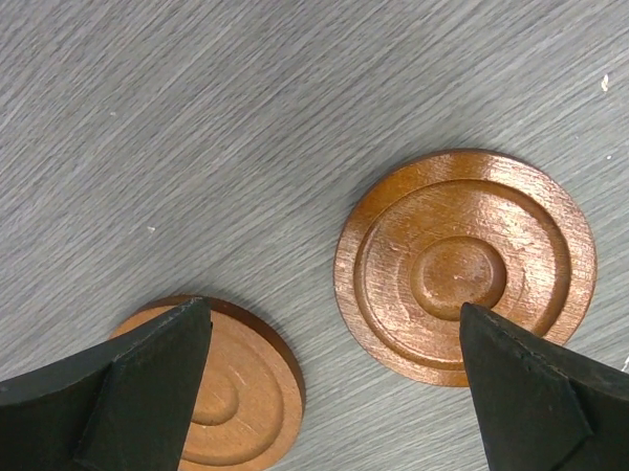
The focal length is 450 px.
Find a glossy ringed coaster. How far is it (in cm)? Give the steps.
Location: (468, 262)
Endpoints: (342, 315), (580, 212)
Size in the image = √((580 − 342)² + (315 − 212)²) = 259 px
Real size ≈ 10.8 cm
Depth = focal length × real size / size in the image = 450 × 10.8 / 259 = 18.8 cm
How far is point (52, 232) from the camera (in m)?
0.22
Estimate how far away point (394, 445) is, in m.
0.24
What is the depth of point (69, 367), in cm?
8.7
